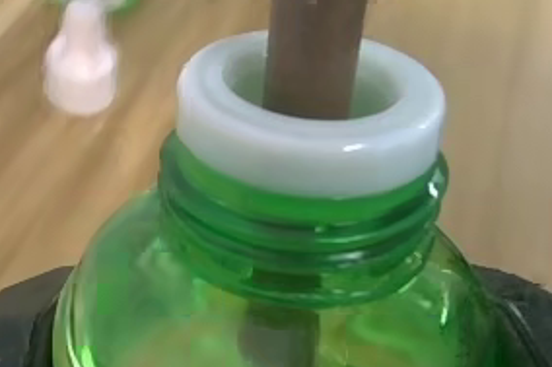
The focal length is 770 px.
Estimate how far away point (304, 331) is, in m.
0.065
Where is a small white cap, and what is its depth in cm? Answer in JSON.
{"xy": [80, 61], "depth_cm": 29.1}
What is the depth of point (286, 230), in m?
0.061
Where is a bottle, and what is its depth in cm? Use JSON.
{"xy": [278, 284], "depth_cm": 6.3}
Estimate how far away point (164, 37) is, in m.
0.335
